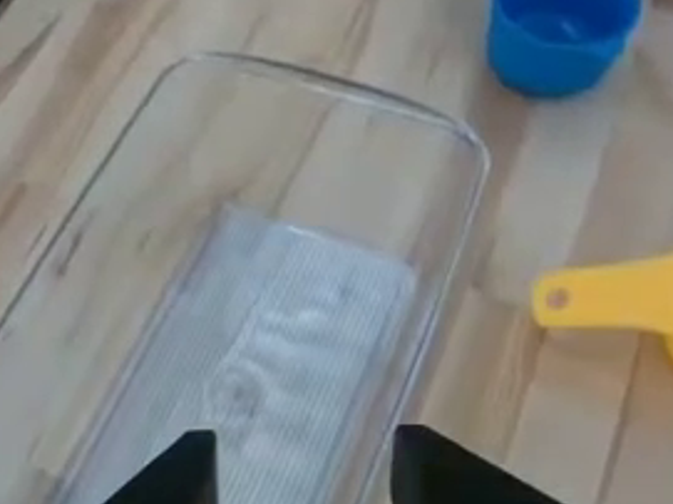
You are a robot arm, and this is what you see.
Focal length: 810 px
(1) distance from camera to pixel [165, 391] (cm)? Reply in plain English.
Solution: Measured from the camera, pixel [165, 391] is 39.7 cm away.
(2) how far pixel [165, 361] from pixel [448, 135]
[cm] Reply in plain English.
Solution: The actual distance between pixel [165, 361] and pixel [448, 135] is close to 21.3 cm.
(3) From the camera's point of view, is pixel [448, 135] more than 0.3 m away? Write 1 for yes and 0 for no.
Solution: 1
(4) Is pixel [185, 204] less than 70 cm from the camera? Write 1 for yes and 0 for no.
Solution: 1
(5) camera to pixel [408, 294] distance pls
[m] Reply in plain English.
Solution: Seen from the camera, pixel [408, 294] lies at a depth of 0.432 m.
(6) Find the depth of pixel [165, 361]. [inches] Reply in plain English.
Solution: Pixel [165, 361] is at a depth of 16.0 in.
